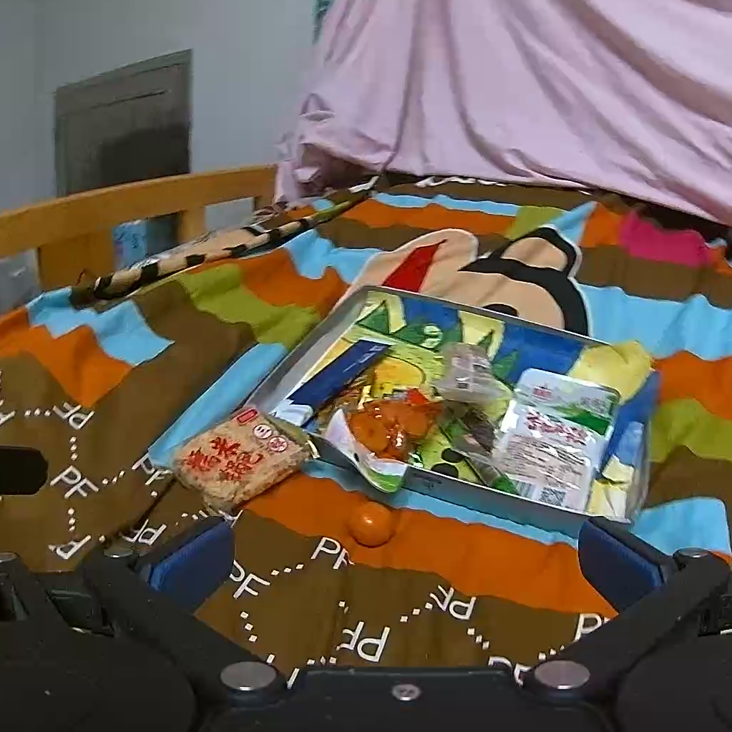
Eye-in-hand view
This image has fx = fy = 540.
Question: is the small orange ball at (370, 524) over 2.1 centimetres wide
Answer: yes

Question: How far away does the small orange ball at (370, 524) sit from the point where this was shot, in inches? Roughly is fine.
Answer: 15 inches

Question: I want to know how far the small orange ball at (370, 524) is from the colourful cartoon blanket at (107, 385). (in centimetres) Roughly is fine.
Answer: 27 centimetres

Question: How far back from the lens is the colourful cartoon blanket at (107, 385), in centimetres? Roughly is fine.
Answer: 43 centimetres

